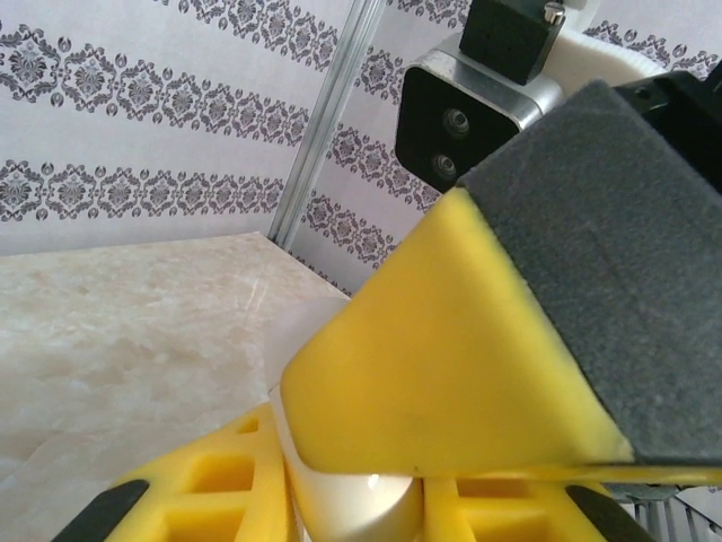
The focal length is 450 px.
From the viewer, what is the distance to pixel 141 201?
23.87 inches

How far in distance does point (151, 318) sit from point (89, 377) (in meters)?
0.112

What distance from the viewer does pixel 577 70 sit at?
118 millimetres

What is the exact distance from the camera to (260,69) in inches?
25.49

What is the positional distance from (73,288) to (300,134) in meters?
0.461

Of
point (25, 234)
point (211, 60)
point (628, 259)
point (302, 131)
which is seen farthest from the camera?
point (302, 131)

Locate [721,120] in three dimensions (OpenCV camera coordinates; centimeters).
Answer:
(6.3, -2.6, 7.5)

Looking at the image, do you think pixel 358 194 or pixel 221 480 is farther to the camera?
pixel 358 194

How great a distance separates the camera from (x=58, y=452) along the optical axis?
1.055 ft

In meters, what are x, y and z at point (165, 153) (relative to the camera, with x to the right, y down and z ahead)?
(-0.255, -0.165, 0.598)

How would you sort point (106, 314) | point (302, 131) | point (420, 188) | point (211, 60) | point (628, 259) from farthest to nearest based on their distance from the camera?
point (302, 131), point (420, 188), point (211, 60), point (106, 314), point (628, 259)

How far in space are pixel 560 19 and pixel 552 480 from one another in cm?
11.8

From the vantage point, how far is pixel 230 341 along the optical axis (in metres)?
0.515

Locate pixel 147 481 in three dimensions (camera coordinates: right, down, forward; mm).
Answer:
(-29, 29, 62)

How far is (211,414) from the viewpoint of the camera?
0.410 metres

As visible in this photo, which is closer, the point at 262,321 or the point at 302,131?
the point at 262,321

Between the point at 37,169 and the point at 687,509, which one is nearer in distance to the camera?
the point at 37,169

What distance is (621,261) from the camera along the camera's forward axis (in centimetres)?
4.8

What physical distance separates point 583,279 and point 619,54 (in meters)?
0.097

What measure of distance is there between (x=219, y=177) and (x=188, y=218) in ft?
0.261

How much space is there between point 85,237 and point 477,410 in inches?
24.87

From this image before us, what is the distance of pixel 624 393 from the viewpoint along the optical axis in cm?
4.4

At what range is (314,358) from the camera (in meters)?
0.067
